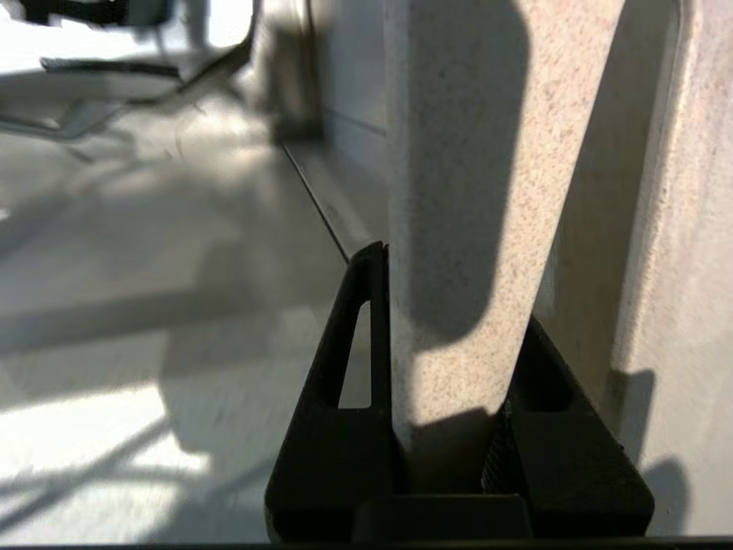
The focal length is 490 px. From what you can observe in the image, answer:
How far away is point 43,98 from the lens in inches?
23.72

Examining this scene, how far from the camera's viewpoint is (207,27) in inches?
24.81

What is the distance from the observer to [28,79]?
1.882 feet

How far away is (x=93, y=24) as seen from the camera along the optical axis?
583 mm

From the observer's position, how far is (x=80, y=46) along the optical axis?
579mm

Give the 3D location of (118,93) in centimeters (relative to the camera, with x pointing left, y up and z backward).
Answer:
(30.9, 22.5, -61.5)

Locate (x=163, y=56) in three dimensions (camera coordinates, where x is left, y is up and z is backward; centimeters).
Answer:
(25.1, 27.0, -61.2)

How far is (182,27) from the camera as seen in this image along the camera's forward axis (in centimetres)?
61.1

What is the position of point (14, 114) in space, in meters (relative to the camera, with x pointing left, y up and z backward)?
(0.448, 0.204, -0.628)

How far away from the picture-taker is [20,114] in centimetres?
63.0

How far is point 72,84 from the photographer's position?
59.2 cm

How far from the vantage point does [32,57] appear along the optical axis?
1.852ft
